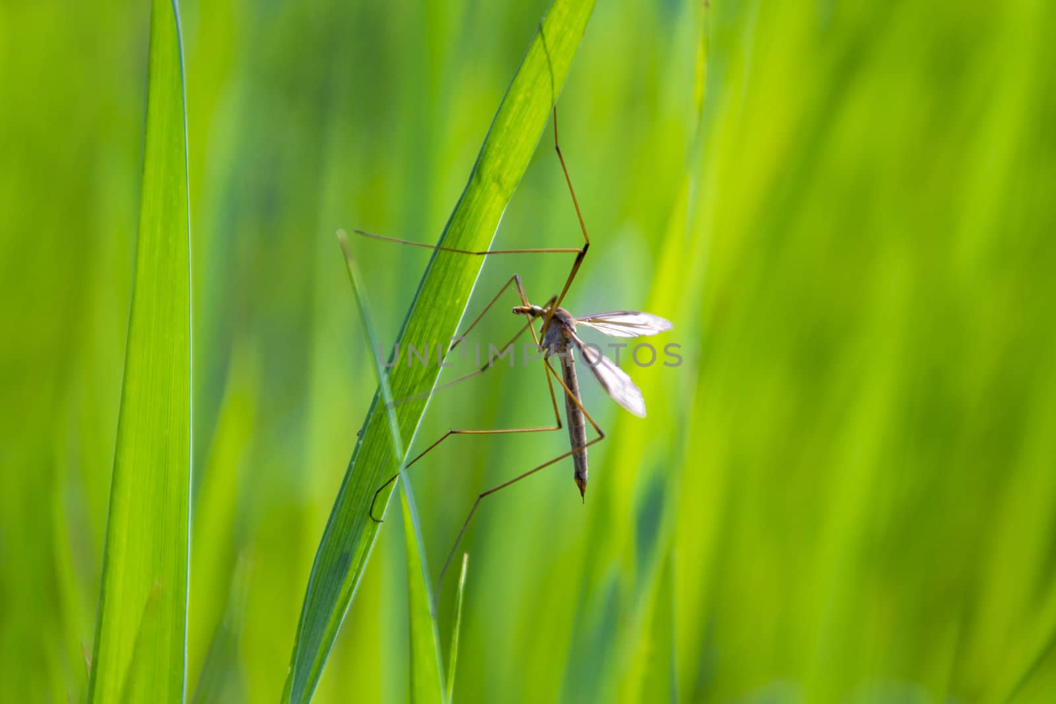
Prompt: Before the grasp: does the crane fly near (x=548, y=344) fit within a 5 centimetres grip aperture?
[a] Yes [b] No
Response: [a] Yes

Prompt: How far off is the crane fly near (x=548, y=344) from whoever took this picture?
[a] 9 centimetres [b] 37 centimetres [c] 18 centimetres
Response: [a] 9 centimetres

